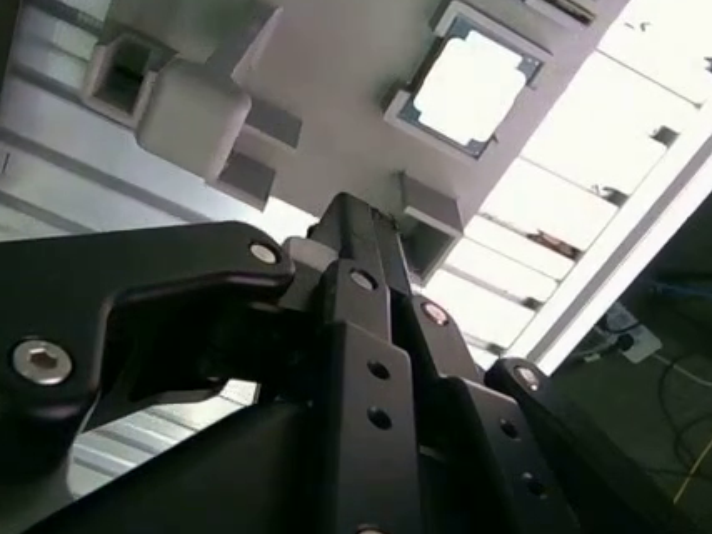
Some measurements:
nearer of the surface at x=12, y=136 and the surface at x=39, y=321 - the surface at x=39, y=321
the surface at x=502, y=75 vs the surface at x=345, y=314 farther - the surface at x=502, y=75
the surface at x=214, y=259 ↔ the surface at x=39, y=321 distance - 33 millimetres
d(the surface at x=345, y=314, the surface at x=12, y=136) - 321 millimetres
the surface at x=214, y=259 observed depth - 102 millimetres
